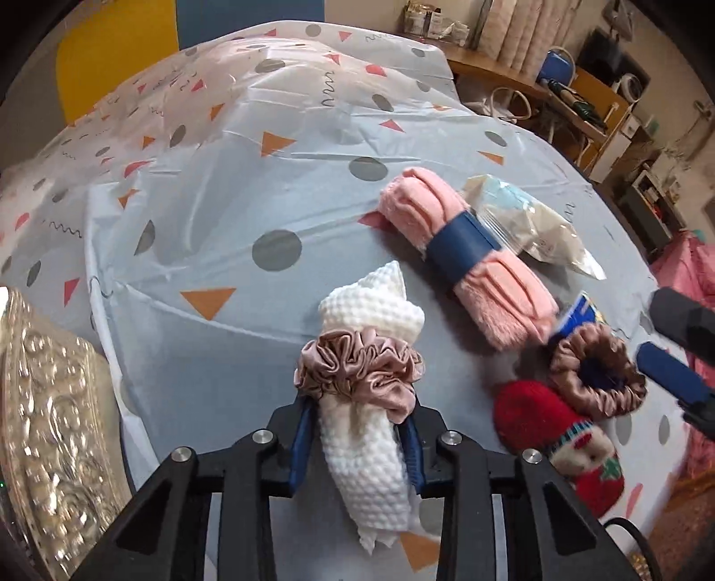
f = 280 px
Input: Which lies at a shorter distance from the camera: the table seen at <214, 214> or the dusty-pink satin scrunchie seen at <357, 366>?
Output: dusty-pink satin scrunchie
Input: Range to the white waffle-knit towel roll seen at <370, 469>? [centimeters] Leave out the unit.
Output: 8.3
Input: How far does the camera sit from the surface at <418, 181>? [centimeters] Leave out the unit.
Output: 14.2
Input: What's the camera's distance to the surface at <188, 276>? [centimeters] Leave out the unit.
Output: 14.6
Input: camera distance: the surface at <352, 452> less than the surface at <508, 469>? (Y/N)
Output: N
